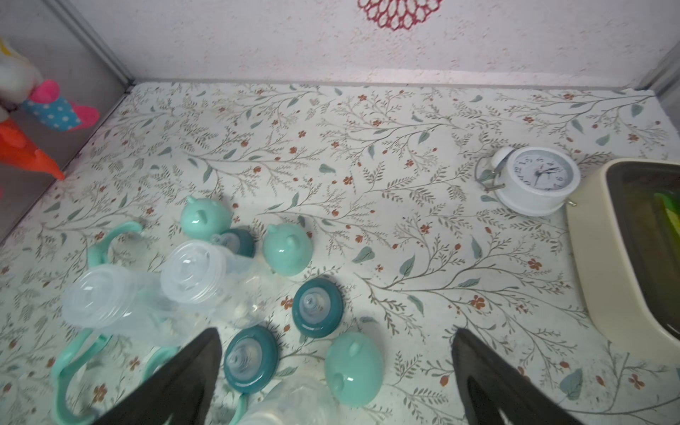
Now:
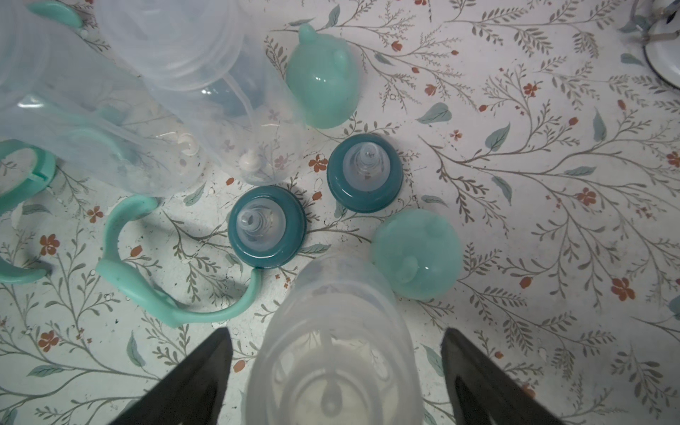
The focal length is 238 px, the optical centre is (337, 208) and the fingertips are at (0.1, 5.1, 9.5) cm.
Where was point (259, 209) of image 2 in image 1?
[242, 348]
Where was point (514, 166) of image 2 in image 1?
[422, 285]
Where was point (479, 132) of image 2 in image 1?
[394, 264]
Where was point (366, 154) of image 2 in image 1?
[308, 301]
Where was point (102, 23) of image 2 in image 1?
[162, 283]
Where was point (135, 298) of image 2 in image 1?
out of view
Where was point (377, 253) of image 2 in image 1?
[326, 371]
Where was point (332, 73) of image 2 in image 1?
[288, 248]
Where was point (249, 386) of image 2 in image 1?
out of view
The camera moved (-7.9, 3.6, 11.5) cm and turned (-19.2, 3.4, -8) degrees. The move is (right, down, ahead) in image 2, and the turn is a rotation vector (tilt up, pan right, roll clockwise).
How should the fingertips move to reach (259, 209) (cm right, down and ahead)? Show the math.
Match in image 1: (242, 348)
Lens distortion: small, but non-square pixels can throw off triangulation
Estimated depth ≈ 19.6 cm
Right of the camera = (x - centre x) * depth / focal length = (259 - 337) * 19.6 / 238 = -6.4 cm
Down from the camera = (y - centre y) * depth / focal length = (209 - 208) * 19.6 / 238 = 0.1 cm
From the fingertips = (right, down, depth) - fingertips = (-6.4, 0.1, 19.6) - (0.1, 5.1, 9.5) = (-6.5, -5.0, 10.1) cm
If I closed now, would that point be between the fingertips? no
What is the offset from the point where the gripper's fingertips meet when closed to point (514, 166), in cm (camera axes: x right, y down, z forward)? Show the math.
Match in image 1: (422, 285)
Lens distortion: small
Corrected for the turn = (422, 285) rotated by (19.2, -3.4, 8) degrees = (397, 212)
Disparity in x = 397 - 514 = -117 px
Pixels from centre = 397 - 337 = 60 px
Depth = (focal length * move right - pixels from centre * move ahead) / disparity = (238 * (-7.9) - 60 * 11.5) / (-117) = (-1880.2 - 690) / (-117) = -2570.2 / (-117) = 22.0 cm
Right of the camera ≈ 16.5 cm
Down from the camera ≈ -3.6 cm
From the fingertips = (right, down, depth) - fingertips = (16.5, -3.6, 22.0) - (0.1, 5.1, 9.5) = (16.4, -8.7, 12.5) cm
If I closed now, would that point be between the fingertips? no
